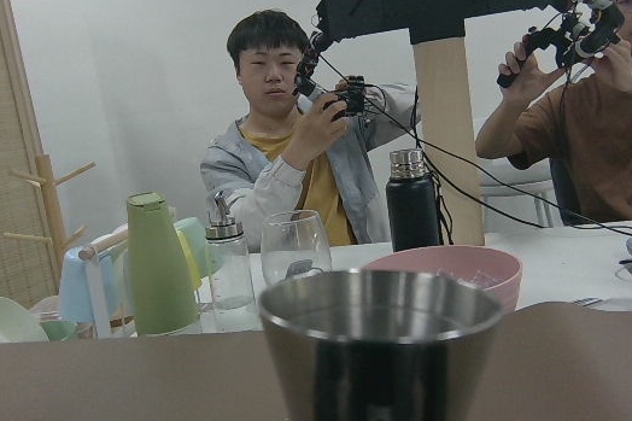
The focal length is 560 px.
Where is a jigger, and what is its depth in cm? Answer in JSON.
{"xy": [362, 393], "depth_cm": 18.9}
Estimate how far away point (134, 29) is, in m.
2.483
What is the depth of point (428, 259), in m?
0.755
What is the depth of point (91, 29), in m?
2.511
